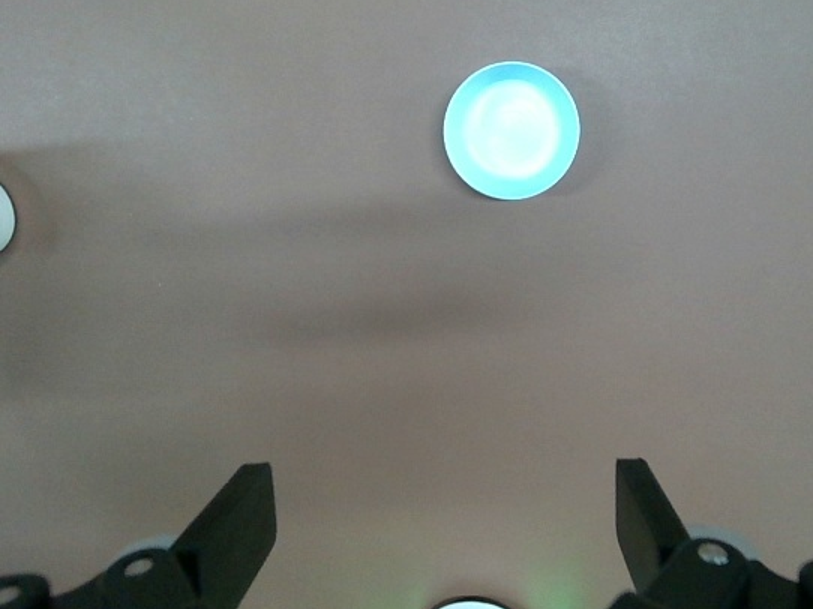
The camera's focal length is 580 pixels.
Should the arm shift up or down, in the image from its camera, to be aimed at the light blue bowl at pixel (512, 122)? up
Tell me the sideways offset of the light blue bowl at pixel (512, 122) relative to the end effector. I need it in m. Just the number. Use signs: + is left. -0.041
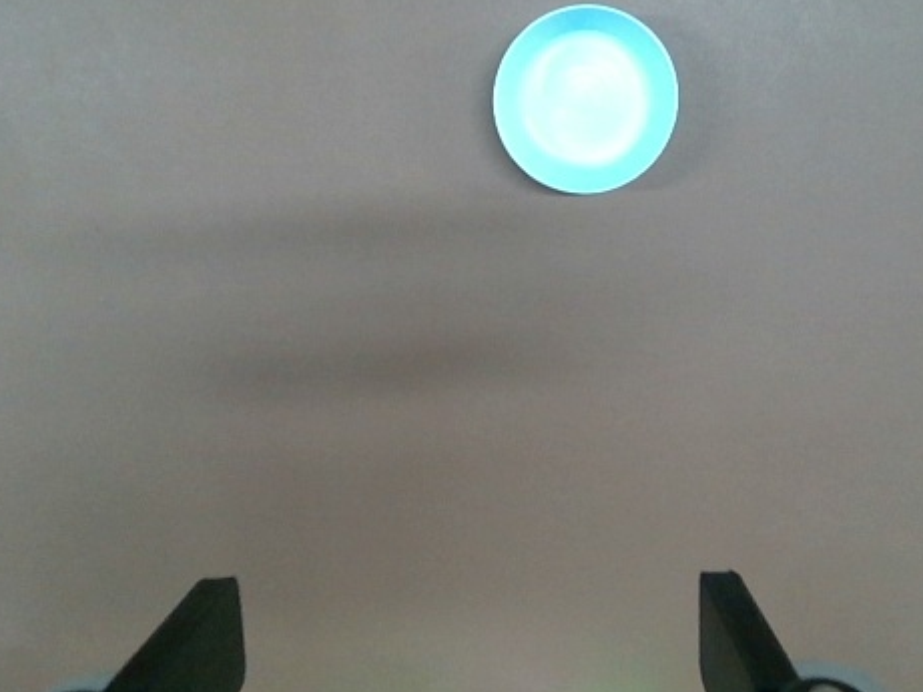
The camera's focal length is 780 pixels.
Should the arm shift up or down, in the image from its camera, to be aimed at the light blue bowl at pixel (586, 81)? up
Tell me the sideways offset of the light blue bowl relative to the end effector. I need it in m. Just the number. Use signs: + is left. -0.059
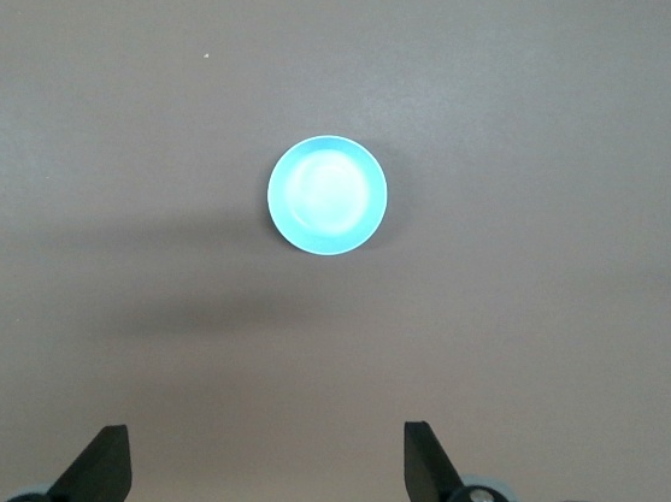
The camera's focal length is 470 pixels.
Should the arm shift up or down, in the image from its camera, to be aimed at the light blue bowl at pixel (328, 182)? up
Tell me the sideways offset of the light blue bowl relative to the end effector. I need it in m. Just the number. Positive means left. -0.046
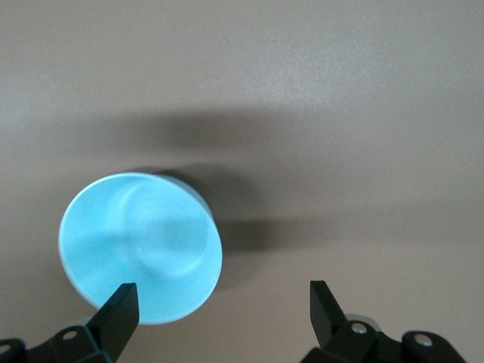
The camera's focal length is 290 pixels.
Tell me the sideways offset of the light blue bowl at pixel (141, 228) relative to the end effector. I need it in m. Just the number. Positive means left. 0.077
